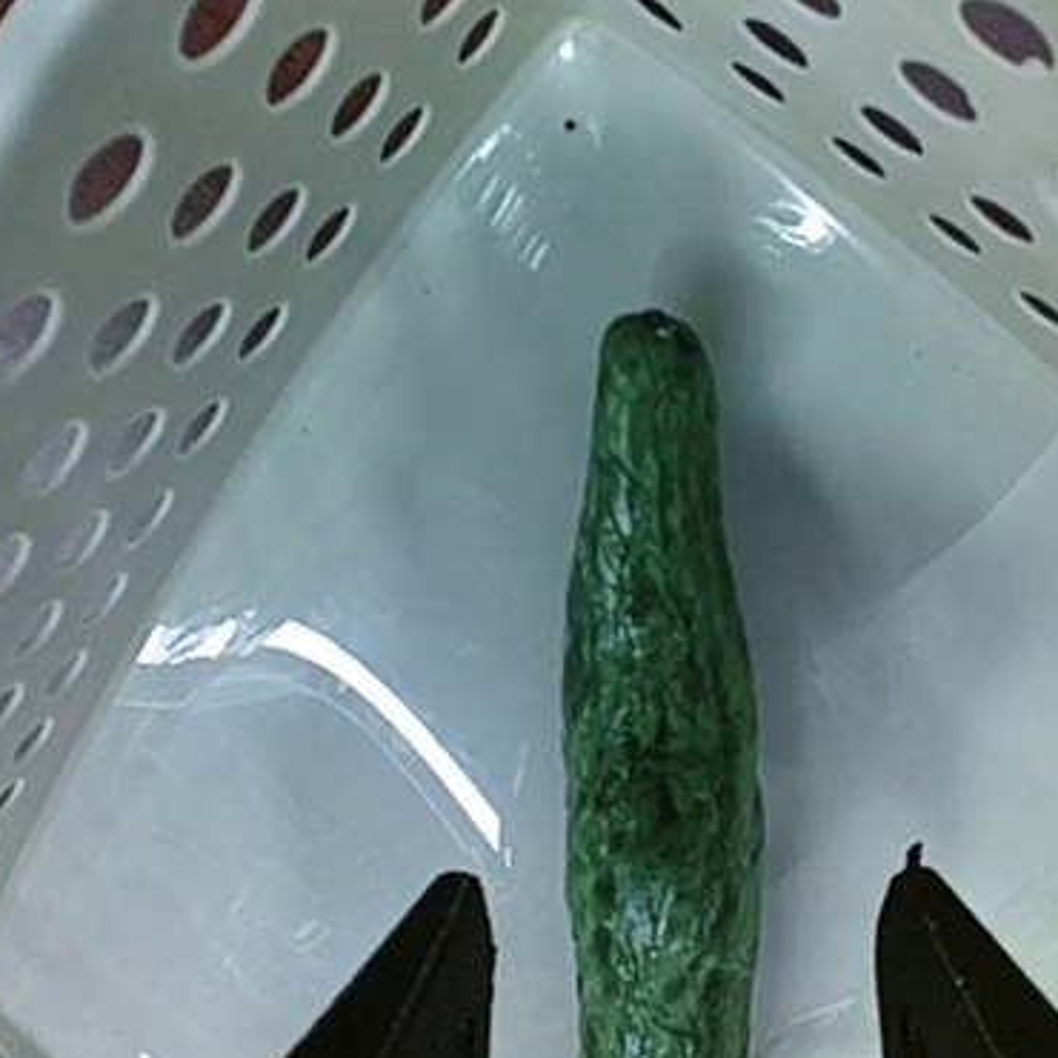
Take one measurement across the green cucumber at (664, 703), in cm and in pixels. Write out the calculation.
Actual size ≈ 2.4 cm
Opposite edges: (563, 706), (755, 702)
Size in the image = √((755 − 563)² + (706 − 702)²) = 192 px
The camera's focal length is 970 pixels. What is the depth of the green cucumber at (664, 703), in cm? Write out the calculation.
Depth = focal length × actual size ÷ size in the image = 970 × 2.4 ÷ 192 = 12.1 cm
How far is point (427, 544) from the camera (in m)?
0.135
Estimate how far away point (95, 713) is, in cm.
13.7
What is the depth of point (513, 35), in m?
0.118
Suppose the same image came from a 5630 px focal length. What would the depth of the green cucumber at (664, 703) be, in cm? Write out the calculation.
Depth = focal length × actual size ÷ size in the image = 5630 × 2.4 ÷ 192 = 70.4 cm
